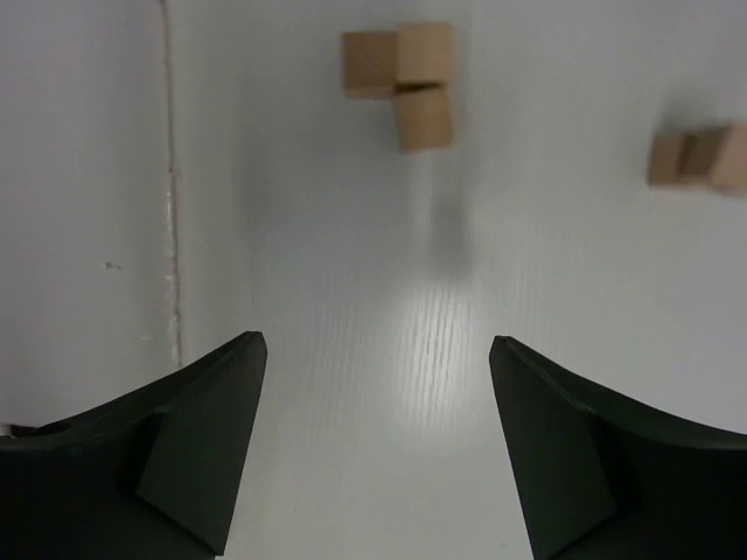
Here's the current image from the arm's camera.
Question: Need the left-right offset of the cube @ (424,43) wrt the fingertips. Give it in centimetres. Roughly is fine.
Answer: Around 3 cm right.

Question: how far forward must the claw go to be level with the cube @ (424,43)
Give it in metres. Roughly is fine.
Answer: About 0.17 m along the axis.

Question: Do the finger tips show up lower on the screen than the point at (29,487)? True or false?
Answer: False.

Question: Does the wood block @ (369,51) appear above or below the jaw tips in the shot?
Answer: The wood block @ (369,51) appears above the jaw tips in the shot.

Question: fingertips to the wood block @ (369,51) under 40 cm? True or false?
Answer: true

